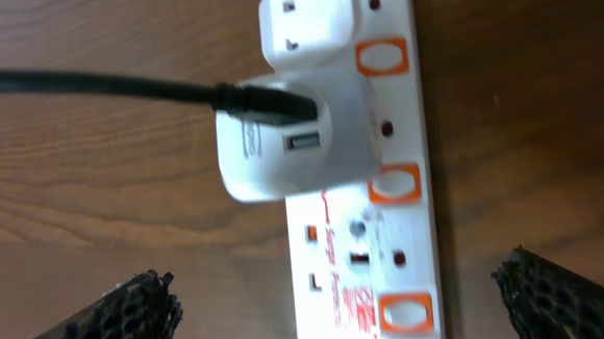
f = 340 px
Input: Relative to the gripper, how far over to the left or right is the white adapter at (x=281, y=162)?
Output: Left by 0.015 m.
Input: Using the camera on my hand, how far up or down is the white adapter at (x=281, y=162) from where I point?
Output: Up by 0.021 m.
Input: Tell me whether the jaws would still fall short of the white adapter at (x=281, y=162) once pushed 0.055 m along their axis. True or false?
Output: False.
